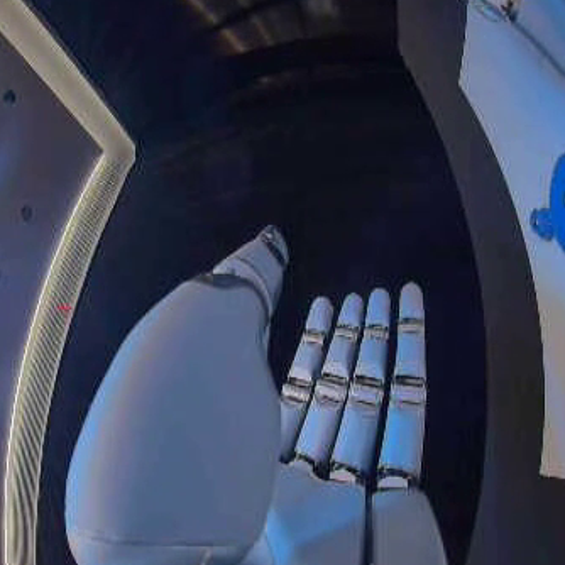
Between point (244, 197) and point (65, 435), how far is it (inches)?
50 inches

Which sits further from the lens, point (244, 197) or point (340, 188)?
point (244, 197)

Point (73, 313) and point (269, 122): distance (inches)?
54 inches

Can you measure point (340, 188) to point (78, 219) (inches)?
57 inches

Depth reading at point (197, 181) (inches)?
39 inches

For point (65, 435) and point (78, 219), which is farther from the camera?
point (78, 219)

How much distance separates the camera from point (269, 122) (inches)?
39 inches

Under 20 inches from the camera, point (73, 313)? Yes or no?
no

